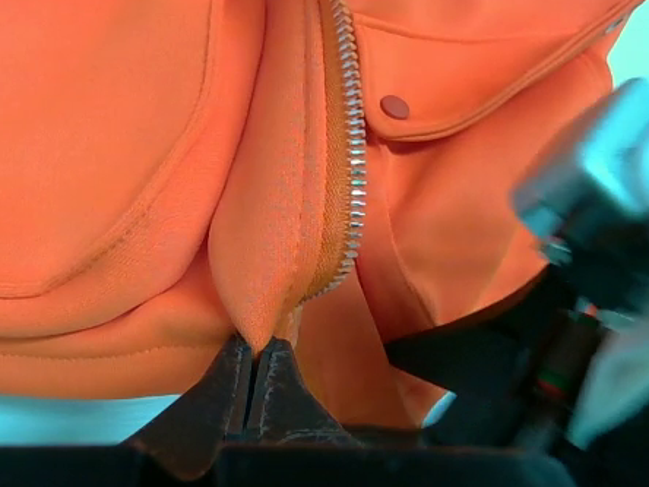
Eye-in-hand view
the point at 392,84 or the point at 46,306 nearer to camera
The point at 46,306.
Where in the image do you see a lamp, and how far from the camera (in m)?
No lamp in this image.
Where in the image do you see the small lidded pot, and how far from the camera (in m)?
Small lidded pot not found.
